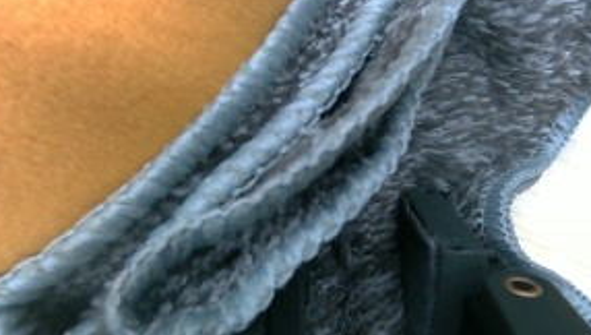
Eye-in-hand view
| depth to the grey knitted cloth near [368, 156] (mm) | 76 |
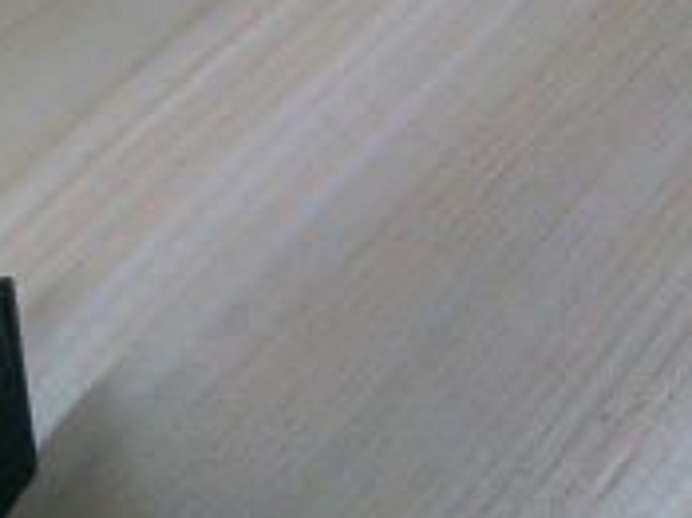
| depth to the surface at [682, 124] (mm) | 119 |
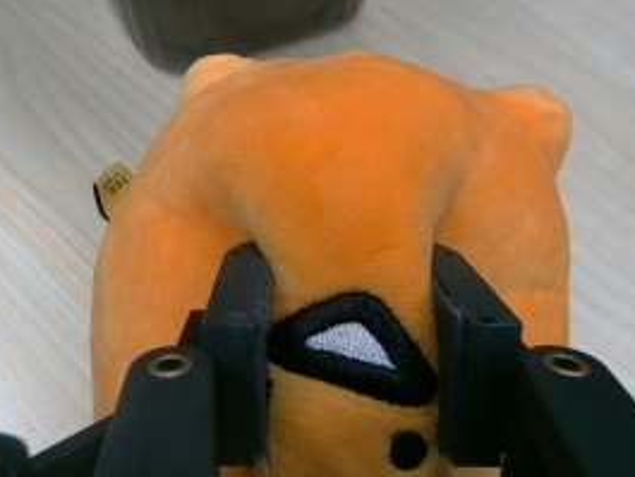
| depth to the orange plush toy near [363, 164] (mm) | 86 |
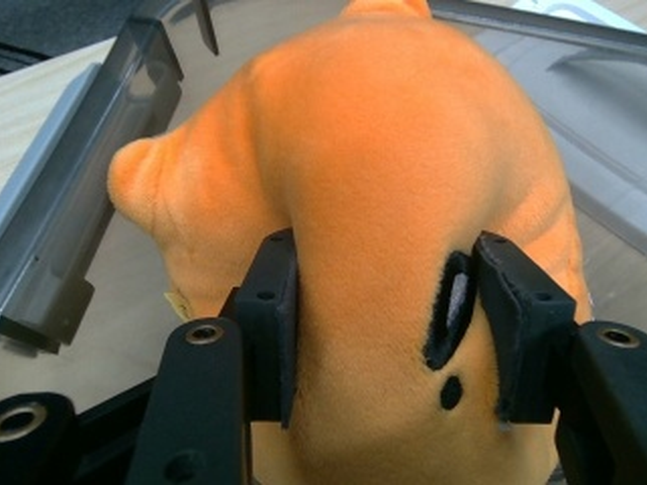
| depth to the plush near [393, 160] (mm) | 88 |
